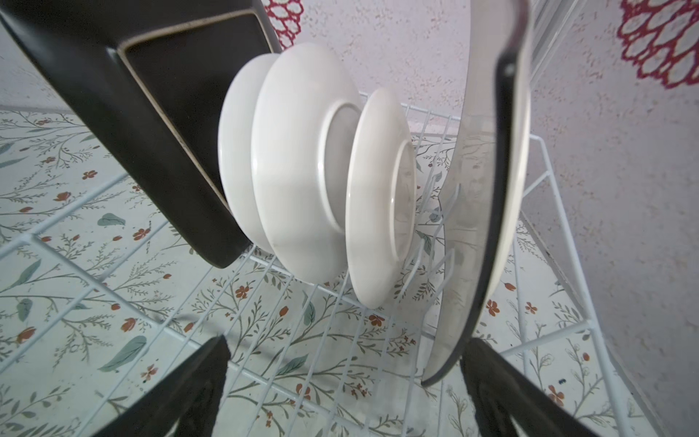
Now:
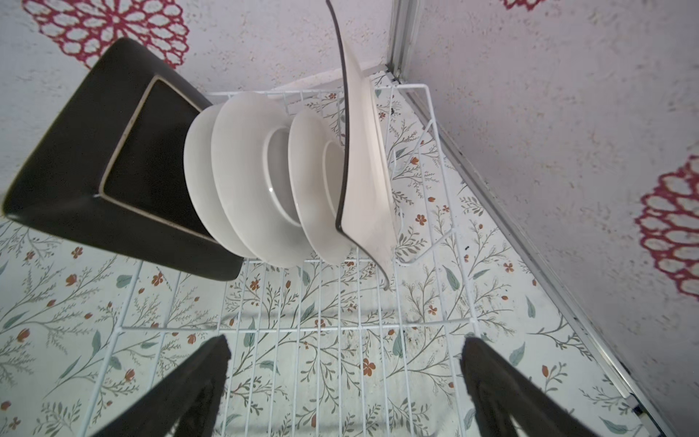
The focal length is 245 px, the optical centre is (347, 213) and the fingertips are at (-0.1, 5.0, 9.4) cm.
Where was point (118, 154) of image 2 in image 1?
[164, 34]
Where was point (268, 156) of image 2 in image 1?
[328, 131]
